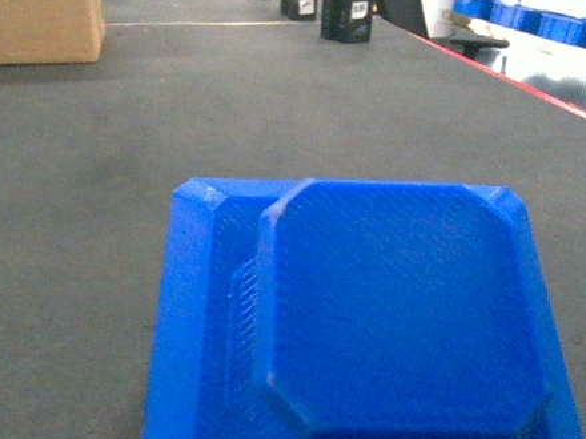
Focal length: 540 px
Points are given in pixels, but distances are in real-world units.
Prompt: The spot at (96, 76) is how far from the spot at (72, 88)?
Response: 7.6 cm.

Prompt: Say how far the spot at (88, 67) is from the spot at (396, 161).
Response: 63.1 cm.

Prompt: Find out if the spot at (96, 76) is farther than 60 cm from the camera
Response: Yes.

Prompt: The spot at (89, 294): less than 20 cm from camera?
Response: No.

Prompt: What distance separates the spot at (488, 76) from the camera?
Response: 107.3 cm.

